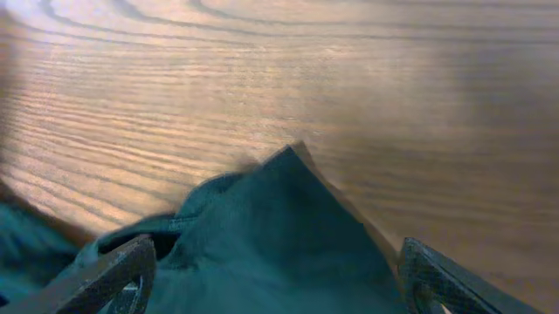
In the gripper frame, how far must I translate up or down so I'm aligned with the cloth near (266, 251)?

Down: 54 mm

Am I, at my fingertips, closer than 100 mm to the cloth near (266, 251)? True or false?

True

